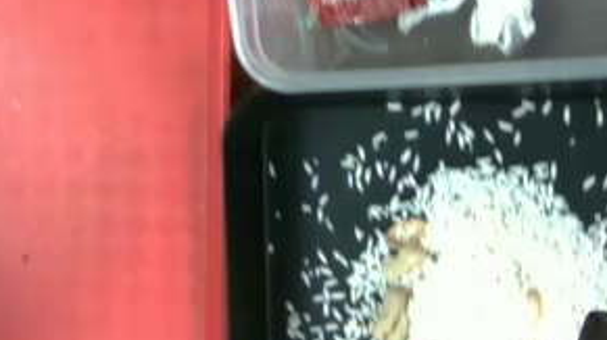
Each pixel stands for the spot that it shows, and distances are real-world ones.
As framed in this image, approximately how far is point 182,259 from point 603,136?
0.678ft

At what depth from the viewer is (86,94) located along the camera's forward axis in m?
0.347

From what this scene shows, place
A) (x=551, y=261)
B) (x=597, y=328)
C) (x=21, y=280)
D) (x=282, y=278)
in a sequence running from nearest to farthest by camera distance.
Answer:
(x=597, y=328), (x=551, y=261), (x=282, y=278), (x=21, y=280)

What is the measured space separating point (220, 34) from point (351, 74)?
0.116m

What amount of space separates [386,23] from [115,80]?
14.1 cm

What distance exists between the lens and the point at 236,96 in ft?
1.092

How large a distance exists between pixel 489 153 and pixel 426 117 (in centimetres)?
3.2

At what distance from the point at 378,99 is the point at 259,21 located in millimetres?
105

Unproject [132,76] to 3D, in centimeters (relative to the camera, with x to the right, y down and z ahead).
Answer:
(-8.9, -4.9, 34.2)

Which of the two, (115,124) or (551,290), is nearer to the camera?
(551,290)

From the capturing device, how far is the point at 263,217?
337 millimetres

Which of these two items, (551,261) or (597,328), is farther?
(551,261)

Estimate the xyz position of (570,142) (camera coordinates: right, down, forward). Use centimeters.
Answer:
(11.8, -1.3, 31.1)

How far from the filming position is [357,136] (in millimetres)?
326

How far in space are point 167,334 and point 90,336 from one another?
43 millimetres

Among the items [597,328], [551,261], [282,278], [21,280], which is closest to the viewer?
[597,328]

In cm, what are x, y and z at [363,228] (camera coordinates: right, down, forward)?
(2.8, 2.7, 33.0)

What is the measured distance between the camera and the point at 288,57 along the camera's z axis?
0.245m

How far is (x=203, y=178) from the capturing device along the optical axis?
34.1 centimetres

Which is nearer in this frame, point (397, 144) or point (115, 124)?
point (397, 144)

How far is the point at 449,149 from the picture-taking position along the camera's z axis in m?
0.320

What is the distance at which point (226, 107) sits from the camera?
32.1 centimetres

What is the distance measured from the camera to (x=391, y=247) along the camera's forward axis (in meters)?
0.325
